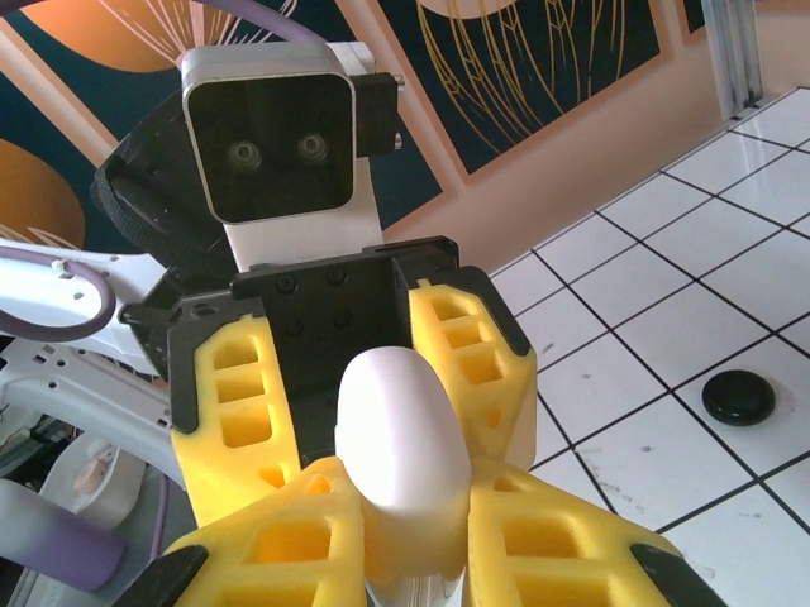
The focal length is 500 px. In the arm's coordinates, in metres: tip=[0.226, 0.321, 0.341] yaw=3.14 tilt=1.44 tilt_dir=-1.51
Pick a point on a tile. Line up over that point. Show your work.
Tile: pixel (660, 467)
Where the gripper would land: (415, 493)
Gap right in the picture ≈ 0.059 m
Gap up in the picture ≈ 0.198 m
Picture right, in the arm's axes = (cos(yaw), sin(yaw)) = (cos(3.14), sin(3.14)) = (-1.000, 0.002)
Picture up, in the arm's axes = (-sin(yaw), cos(yaw)) = (-0.002, -1.000)
Move = gap right × picture right + gap up × picture up = 0.059 × (-1.000, 0.002) + 0.198 × (-0.002, -1.000) = (-0.059, -0.198) m
New position = tip + move = (0.226, 0.321) + (-0.059, -0.198) = (0.167, 0.123) m
Length of the move = √((-0.059)² + (-0.198)²) = 0.207 m
Already lined up (within 0.02 m)? 0.207 ≥ 0.02, so no
